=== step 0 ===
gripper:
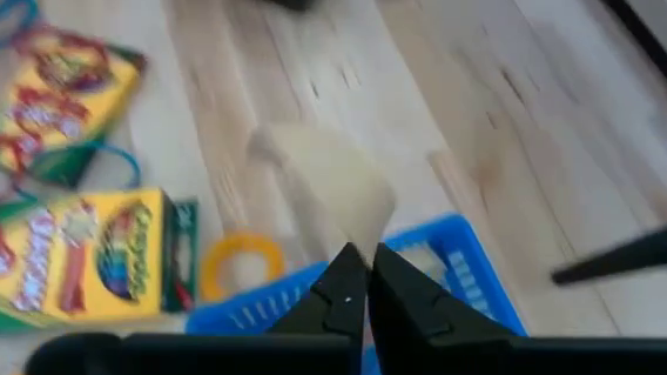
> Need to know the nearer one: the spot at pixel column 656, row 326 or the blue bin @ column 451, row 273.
the blue bin @ column 451, row 273
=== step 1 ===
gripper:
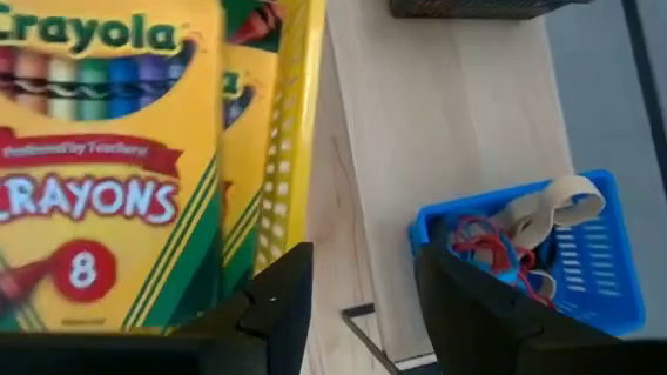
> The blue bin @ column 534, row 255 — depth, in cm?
about 29.1 cm
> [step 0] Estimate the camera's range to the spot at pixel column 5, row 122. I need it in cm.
about 25.0 cm
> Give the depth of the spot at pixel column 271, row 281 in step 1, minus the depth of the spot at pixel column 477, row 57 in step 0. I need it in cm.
-25.7 cm
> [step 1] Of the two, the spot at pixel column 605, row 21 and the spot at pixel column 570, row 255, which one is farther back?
the spot at pixel column 605, row 21
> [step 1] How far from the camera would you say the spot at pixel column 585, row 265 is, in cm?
about 29.9 cm
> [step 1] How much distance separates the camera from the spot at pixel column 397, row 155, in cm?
about 30.5 cm
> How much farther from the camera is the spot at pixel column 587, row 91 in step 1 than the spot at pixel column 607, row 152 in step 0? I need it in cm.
102.3 cm
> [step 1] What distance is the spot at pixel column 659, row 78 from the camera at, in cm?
about 141.4 cm
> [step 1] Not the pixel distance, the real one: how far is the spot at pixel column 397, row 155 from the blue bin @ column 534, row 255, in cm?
about 12.9 cm
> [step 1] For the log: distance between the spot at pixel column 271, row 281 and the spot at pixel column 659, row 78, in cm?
about 185.5 cm
